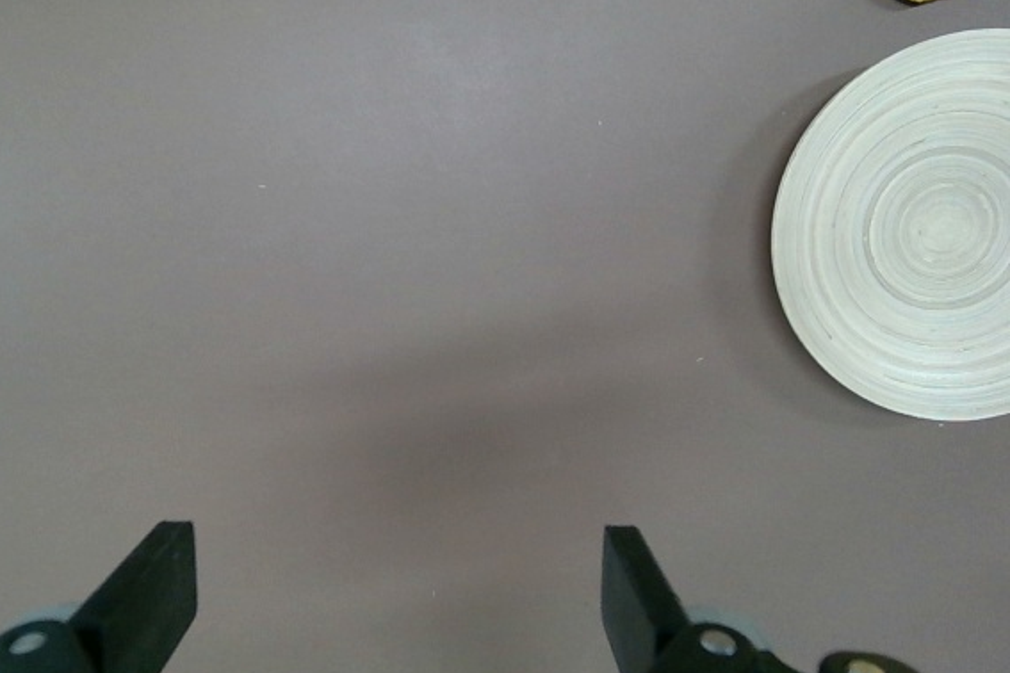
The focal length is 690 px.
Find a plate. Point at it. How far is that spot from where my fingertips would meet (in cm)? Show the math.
Where the fingertips would meet: at (402, 539), depth ≈ 16.4 cm
Plate: at (893, 198), depth ≈ 54.2 cm
Forward = object depth − fingertip depth = 54.2 − 16.4 = 37.8 cm
Right of the fingertips ≈ 36.5 cm
Down from the fingertips ≈ -12.6 cm
Total distance = √(forward² + right² + down²) = √(37.8² + 36.5² + (-12.6)²) = 54.0 cm
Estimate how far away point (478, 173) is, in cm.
56.1
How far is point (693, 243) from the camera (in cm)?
56.4
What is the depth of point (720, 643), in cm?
10.2
